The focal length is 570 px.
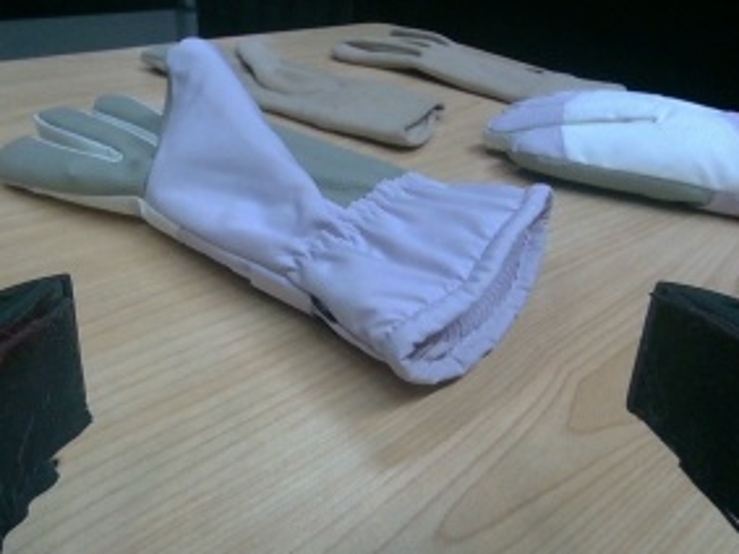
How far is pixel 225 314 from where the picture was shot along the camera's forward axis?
0.200m

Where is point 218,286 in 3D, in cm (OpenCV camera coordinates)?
(-5.9, 0.4, 21.4)

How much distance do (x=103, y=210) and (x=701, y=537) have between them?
0.815 feet

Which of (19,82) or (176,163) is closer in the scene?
(176,163)

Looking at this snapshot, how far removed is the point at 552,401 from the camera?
0.186 m

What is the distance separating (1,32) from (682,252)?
1116 mm

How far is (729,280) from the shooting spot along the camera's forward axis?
0.862 ft

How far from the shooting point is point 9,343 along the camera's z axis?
6.7cm

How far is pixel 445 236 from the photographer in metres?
0.202

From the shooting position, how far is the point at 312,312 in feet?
0.628

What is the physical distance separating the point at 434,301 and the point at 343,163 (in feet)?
0.455

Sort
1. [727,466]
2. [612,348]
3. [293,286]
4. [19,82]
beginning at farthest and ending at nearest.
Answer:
[19,82], [612,348], [293,286], [727,466]

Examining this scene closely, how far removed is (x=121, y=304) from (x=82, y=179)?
0.076 metres

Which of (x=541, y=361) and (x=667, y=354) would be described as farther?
(x=541, y=361)

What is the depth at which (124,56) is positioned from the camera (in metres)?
0.467

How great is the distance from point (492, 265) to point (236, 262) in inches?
3.54

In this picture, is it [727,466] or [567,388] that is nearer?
[727,466]

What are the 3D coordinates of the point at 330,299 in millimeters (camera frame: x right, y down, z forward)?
(-13, 7, 180)

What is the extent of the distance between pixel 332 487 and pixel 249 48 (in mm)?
414

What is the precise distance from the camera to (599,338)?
0.217 m

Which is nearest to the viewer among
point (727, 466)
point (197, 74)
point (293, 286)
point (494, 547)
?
point (727, 466)

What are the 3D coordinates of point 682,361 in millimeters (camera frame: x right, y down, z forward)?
(44, 12, 85)

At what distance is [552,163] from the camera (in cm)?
31.5
